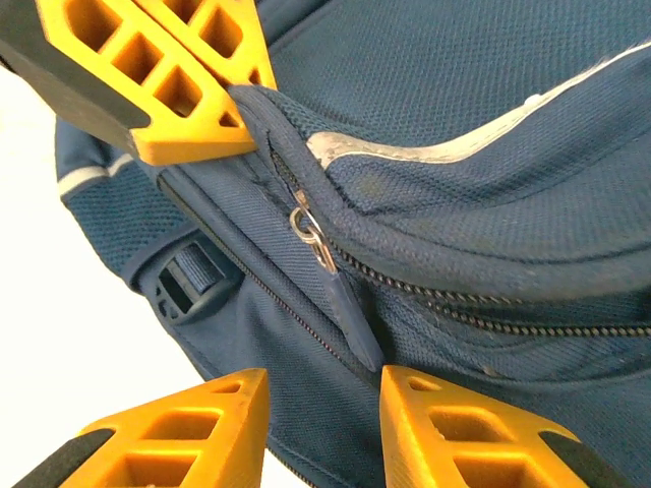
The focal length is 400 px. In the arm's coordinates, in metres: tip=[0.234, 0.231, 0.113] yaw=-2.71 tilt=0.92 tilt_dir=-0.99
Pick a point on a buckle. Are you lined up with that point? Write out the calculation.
Buckle: at (197, 280)
Where the gripper would land if it went straight down: (352, 399)
Error right in the picture ≈ -0.066 m
Error up in the picture ≈ 0.048 m
Picture right, in the arm's axes = (cos(yaw), sin(yaw)) = (cos(-2.71), sin(-2.71)) = (-0.908, -0.418)
Picture up, in the arm's axes = (-sin(yaw), cos(yaw)) = (0.418, -0.908)
Move = error right · picture right + error up · picture up = -0.066 · (-0.908, -0.418) + 0.048 · (0.418, -0.908) = (0.080, -0.016) m
New position = tip + move = (0.234, 0.231) + (0.080, -0.016) = (0.314, 0.215) m
Length of the move = √(0.080² + (-0.016)²) = 0.082 m
Lined up (within 0.02 m)? 0.082 ≥ 0.02, so no
